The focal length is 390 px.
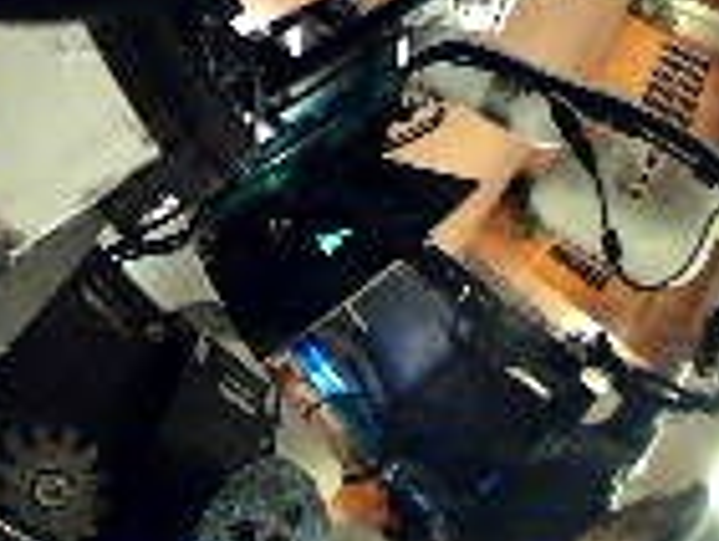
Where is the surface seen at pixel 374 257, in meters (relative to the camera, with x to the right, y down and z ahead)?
(0.018, -0.015, 0.504)

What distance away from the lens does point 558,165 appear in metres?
0.383

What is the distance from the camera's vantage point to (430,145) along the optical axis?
8.136 feet

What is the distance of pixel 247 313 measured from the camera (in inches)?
20.23

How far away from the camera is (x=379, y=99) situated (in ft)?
1.665

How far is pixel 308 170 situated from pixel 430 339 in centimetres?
56.2

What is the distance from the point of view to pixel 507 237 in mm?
4770

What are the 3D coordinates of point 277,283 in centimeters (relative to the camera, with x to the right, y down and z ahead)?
(-10.3, 1.9, 53.8)

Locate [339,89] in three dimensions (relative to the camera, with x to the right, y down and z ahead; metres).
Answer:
(-0.020, -0.211, 0.438)

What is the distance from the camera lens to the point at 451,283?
17.35 inches

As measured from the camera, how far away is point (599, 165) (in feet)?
1.158

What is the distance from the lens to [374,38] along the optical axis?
1.361 ft

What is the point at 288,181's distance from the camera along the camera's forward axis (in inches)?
20.23
